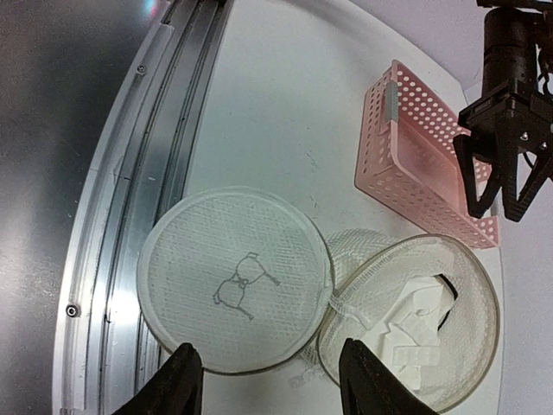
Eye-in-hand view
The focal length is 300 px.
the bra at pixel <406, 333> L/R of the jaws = right
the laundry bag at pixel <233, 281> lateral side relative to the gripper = left
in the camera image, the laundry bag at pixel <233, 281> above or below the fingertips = above
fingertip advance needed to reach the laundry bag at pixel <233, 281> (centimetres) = 13.2
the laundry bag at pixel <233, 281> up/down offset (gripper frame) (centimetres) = 7.6 down
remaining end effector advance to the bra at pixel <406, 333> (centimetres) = 10.3
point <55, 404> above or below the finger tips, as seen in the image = below
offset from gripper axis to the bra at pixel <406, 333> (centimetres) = 12.6 right and 12.2 down
